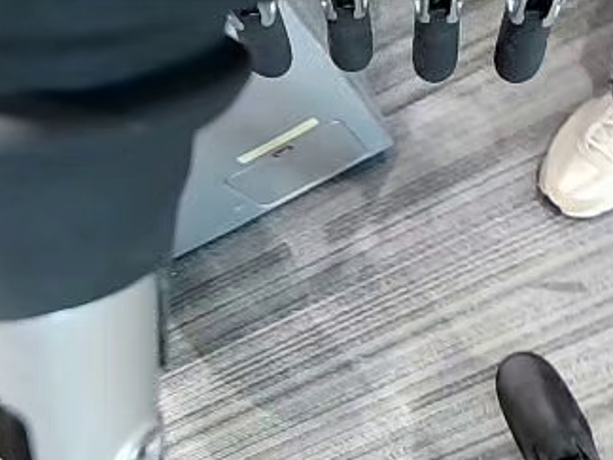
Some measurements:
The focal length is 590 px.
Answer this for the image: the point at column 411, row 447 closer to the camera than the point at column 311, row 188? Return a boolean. true
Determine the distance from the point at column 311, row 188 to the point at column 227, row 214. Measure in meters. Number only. 0.117
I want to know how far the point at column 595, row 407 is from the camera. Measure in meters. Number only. 0.549
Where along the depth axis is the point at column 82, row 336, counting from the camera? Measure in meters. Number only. 0.070
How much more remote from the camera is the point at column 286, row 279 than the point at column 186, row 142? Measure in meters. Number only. 0.646
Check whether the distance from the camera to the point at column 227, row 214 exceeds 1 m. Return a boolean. false
